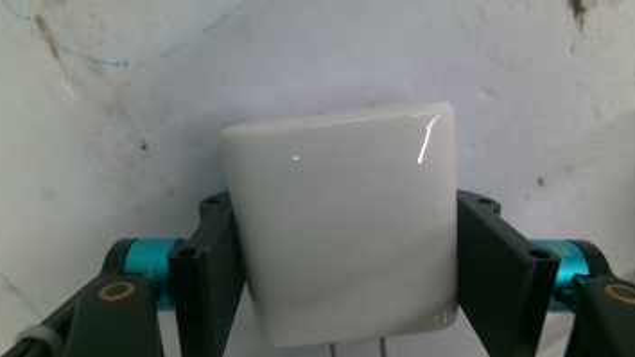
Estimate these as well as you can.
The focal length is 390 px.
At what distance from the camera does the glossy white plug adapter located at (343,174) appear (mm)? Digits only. 70
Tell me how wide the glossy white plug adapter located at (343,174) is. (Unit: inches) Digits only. 1.6
